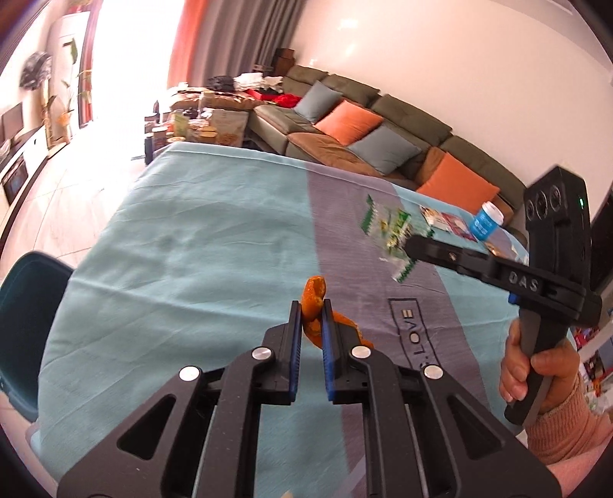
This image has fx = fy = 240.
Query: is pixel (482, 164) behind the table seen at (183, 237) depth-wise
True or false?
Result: True.
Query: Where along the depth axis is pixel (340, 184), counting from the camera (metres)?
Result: 0.335
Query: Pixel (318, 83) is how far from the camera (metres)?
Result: 1.958
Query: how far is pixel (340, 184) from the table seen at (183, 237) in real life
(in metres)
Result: 0.232
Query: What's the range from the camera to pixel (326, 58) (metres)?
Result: 2.247
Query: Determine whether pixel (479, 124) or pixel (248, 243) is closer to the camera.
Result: pixel (248, 243)
